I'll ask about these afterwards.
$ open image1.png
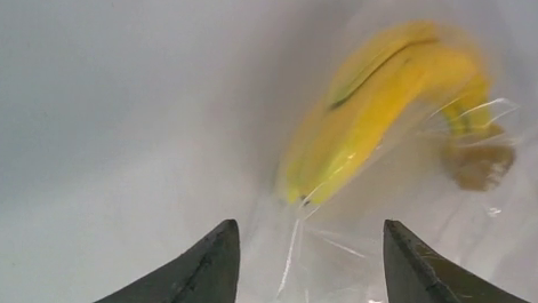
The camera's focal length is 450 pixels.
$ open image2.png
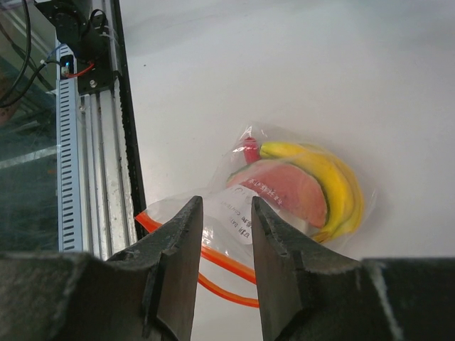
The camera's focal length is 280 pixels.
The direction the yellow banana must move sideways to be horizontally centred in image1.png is left.
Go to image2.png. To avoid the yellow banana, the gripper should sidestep left.
